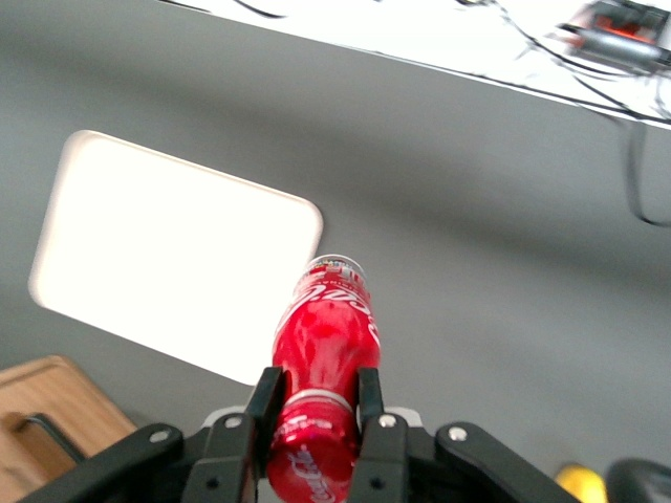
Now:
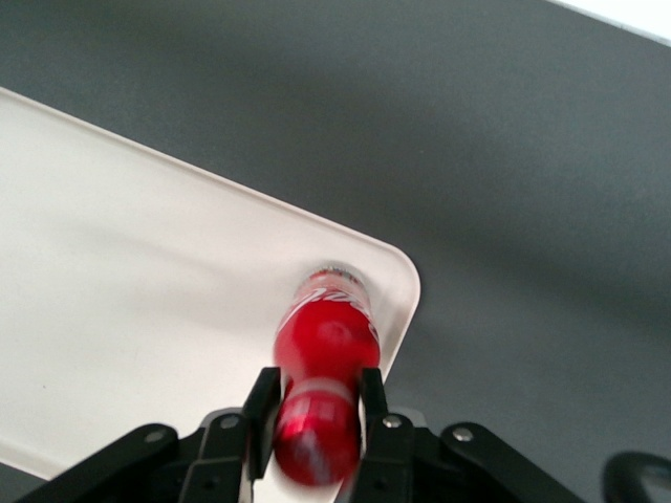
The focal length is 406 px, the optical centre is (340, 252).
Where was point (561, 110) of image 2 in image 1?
[405, 122]
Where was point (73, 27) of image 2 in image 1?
[141, 100]
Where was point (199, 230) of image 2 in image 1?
[208, 203]
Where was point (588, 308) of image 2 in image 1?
[430, 236]
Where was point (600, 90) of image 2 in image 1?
[428, 109]
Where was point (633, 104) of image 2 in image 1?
[448, 115]
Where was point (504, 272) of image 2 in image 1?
[378, 218]
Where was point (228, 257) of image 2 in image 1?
[223, 217]
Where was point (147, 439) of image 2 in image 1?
on the gripper
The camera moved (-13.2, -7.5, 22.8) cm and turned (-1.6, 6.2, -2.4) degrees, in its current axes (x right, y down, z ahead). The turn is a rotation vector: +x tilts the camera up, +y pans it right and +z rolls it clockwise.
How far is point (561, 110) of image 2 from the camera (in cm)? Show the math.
In image 1: (405, 122)
Lens distortion: small
Without the rotation = (405, 122) rotated by (1.6, -6.2, 2.4) degrees = (367, 113)
Shift in x = 367 - 561 = -194 px
Pixels from centre = 367 - 340 = 27 px
Depth = (focal length * move right - pixels from centre * move ahead) / shift = (406 * (-13.2) - 27 * 22.8) / (-194) = (-5359.2 - 615.6) / (-194) = -5974.8 / (-194) = 30.8 cm
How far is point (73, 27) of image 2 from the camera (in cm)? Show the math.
In image 1: (141, 100)
Lens distortion: small
Without the rotation = (141, 100) rotated by (1.6, -6.2, 2.4) degrees = (88, 67)
Shift in y = 67 - 27 = 40 px
Pixels from centre = 67 - 252 = -185 px
Depth = (focal length * move down - pixels from centre * move ahead) / shift = (406 * (-7.5) - (-185) * 22.8) / 40 = (-3045 - (-4218)) / 40 = 1173 / 40 = 29.3 cm
